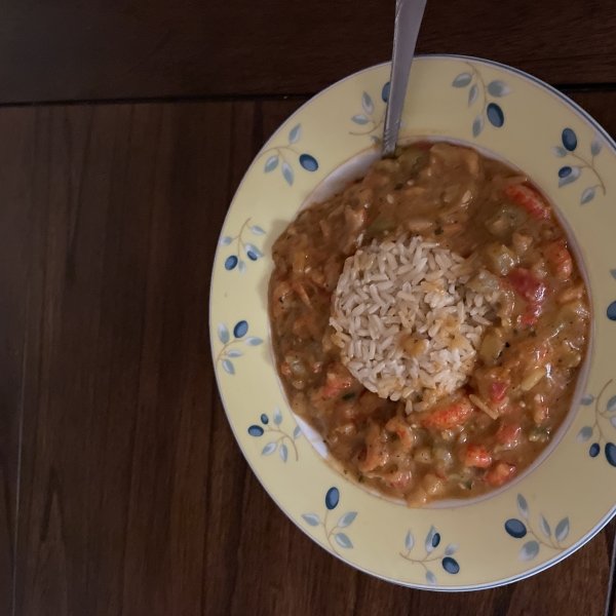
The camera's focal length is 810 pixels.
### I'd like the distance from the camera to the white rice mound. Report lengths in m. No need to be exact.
0.35m.

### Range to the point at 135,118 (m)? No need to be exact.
0.40m.

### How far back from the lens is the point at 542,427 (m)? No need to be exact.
0.32m.

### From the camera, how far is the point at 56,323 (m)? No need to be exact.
0.42m.

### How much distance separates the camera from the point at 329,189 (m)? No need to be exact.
0.35m.

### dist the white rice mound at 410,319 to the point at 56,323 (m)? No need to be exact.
0.19m.

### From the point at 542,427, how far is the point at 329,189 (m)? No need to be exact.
0.13m.

